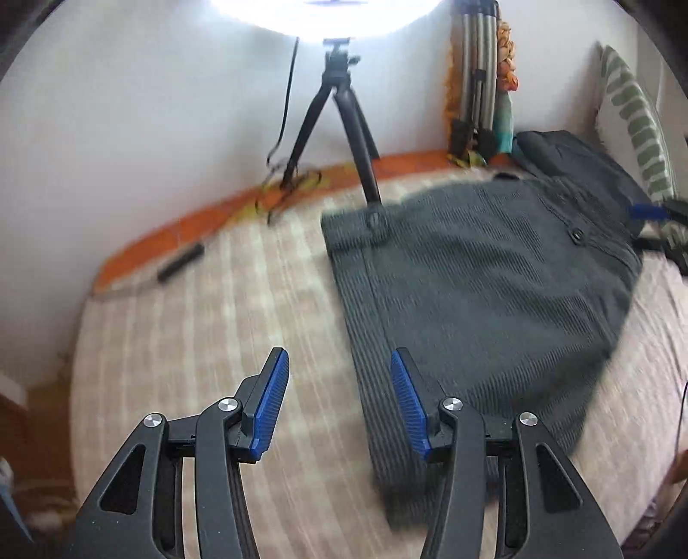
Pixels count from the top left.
* **the spot at (373, 458) depth value:** 135 millimeters
* **the spot at (543, 172) observed depth:** 318 millimeters
* **lens-to-spot at (145, 214) distance:** 344 millimeters
* **the spot at (543, 172) ↔ the spot at (193, 164) distance:** 563 millimeters
* **sensor-to-spot at (396, 199) distance:** 318 millimeters
* **the spot at (231, 273) depth (from camera):** 273 millimeters
* **the spot at (193, 164) depth estimate:** 320 millimeters
* **direct distance the spot at (373, 458)–the spot at (145, 214):** 458 millimeters
